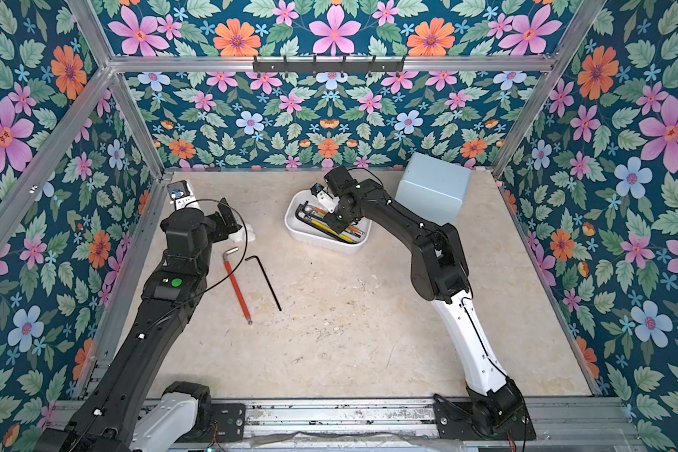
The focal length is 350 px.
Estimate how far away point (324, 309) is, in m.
0.917
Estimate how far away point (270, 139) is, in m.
1.176
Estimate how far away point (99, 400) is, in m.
0.421
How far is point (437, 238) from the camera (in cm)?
67.7
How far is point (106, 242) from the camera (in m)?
0.981
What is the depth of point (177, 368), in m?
0.830
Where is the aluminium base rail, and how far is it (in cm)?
(446, 427), 74.5 cm
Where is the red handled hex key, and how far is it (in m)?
(226, 264), 1.000 m
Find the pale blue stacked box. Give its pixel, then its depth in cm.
(438, 189), 95.7 cm
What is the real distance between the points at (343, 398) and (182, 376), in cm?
37.1
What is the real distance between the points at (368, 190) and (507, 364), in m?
0.527
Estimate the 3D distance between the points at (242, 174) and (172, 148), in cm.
24.9
